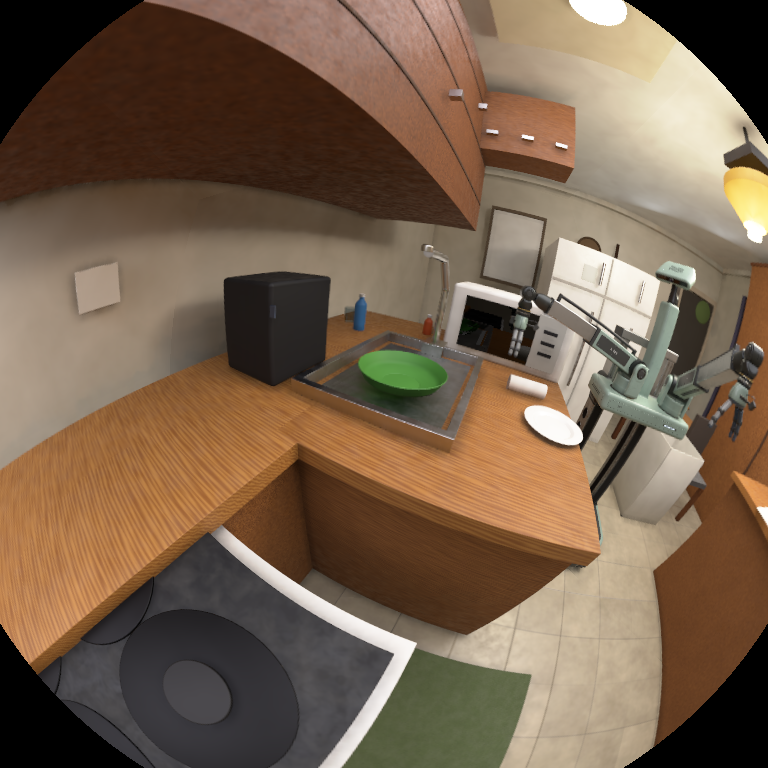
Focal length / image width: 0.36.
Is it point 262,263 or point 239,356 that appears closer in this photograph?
point 239,356

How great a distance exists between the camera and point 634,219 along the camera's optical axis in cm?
216.2

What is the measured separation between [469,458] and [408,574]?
49.1 cm

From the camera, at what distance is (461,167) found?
103.2cm

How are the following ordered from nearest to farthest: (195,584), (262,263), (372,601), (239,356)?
1. (195,584)
2. (239,356)
3. (372,601)
4. (262,263)

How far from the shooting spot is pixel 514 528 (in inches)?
19.52

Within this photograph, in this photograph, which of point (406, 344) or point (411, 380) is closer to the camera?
point (411, 380)

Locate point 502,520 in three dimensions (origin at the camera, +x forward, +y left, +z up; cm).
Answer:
(51.7, -26.4, -30.4)

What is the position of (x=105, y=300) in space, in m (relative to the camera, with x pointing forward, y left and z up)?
(0.573, 0.993, 0.298)

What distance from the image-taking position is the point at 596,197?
7.587ft

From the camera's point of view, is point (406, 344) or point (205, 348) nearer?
point (205, 348)

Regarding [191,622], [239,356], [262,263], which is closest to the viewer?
[191,622]

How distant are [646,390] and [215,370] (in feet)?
6.506

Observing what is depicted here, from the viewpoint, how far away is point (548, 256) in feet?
8.198

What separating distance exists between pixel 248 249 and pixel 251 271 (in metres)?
0.124

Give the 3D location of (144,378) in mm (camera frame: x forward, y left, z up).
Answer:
(860, 1036, 24)

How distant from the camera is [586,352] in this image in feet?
7.284

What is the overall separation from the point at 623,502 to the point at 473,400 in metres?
2.015

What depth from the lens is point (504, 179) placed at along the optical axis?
9.446 feet

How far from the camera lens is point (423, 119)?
0.551m

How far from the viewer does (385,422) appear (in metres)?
0.766

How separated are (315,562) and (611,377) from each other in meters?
1.751

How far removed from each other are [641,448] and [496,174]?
12.450 feet
